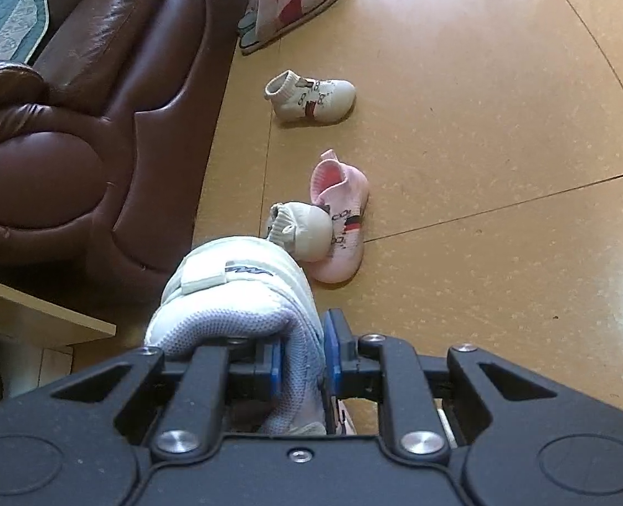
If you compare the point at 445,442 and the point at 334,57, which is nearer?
the point at 445,442

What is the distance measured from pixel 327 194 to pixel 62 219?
0.32 meters

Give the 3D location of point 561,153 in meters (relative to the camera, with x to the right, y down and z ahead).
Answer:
(0.262, -0.101, 0.352)

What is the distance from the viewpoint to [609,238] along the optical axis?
0.30 metres

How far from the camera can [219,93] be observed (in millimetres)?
722

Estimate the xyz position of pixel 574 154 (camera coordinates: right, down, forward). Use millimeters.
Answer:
(274, -98, 343)

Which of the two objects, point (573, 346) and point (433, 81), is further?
point (433, 81)

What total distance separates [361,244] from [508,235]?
15.8cm

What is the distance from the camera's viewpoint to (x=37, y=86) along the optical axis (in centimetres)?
39.9

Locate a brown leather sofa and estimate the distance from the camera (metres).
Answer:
[67, 107], 0.444 metres

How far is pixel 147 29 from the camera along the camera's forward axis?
1.900 feet

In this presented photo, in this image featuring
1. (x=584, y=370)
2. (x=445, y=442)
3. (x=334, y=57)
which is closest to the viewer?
(x=445, y=442)

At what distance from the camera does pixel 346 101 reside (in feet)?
1.69

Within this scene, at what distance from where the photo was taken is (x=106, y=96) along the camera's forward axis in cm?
49.7

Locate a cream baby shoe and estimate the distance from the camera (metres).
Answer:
(310, 96), 0.522 metres

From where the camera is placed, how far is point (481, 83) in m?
0.43

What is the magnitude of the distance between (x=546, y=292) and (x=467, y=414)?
0.31 m

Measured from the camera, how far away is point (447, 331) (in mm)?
362

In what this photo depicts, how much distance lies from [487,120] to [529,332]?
243 mm
